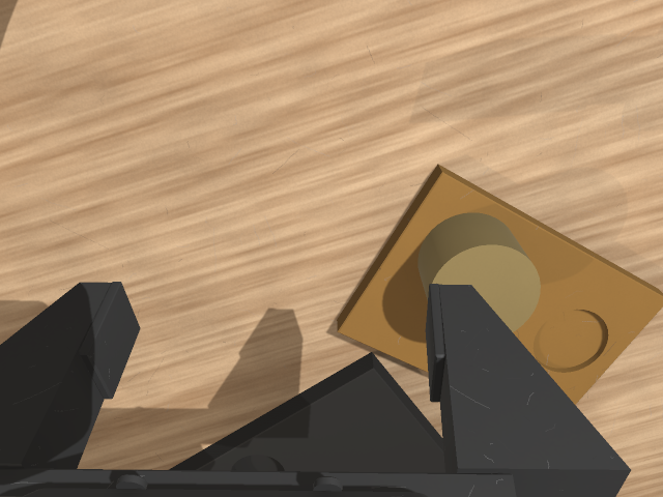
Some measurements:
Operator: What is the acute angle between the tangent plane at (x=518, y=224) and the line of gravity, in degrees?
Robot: 89 degrees
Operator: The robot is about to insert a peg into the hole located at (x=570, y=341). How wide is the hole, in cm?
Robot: 3 cm
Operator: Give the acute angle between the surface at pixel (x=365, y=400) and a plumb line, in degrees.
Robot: 90 degrees
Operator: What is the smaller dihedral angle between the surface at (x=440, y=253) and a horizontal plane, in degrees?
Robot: 90 degrees
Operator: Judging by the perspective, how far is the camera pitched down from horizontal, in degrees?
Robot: 64 degrees
